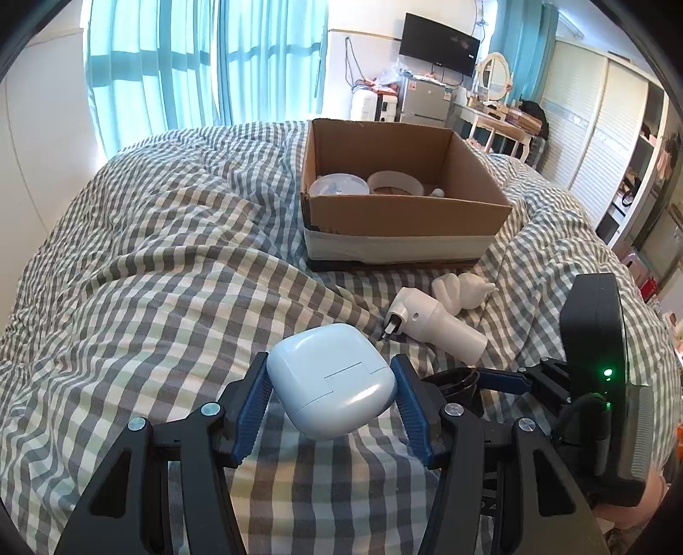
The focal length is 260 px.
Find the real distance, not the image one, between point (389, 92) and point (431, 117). about 39.3 cm
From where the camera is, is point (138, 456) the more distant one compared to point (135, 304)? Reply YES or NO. NO
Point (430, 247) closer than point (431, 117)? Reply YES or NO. YES
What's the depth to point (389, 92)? about 144.6 cm
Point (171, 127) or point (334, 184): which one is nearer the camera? point (334, 184)
